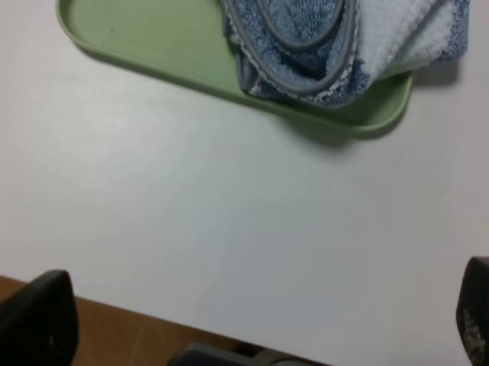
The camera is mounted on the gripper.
How far from the tips of my gripper is the towel near (316, 52)? Answer: 19.9 cm.
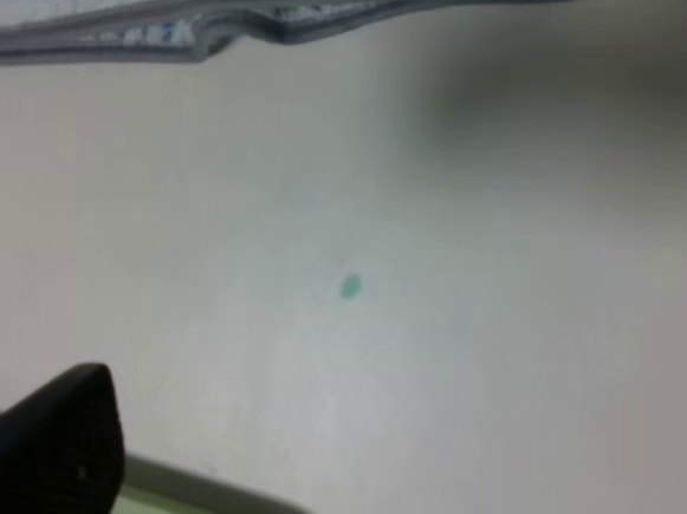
How far from the tips of my gripper is the towel near (75, 2)? Answer: 15.5 cm.
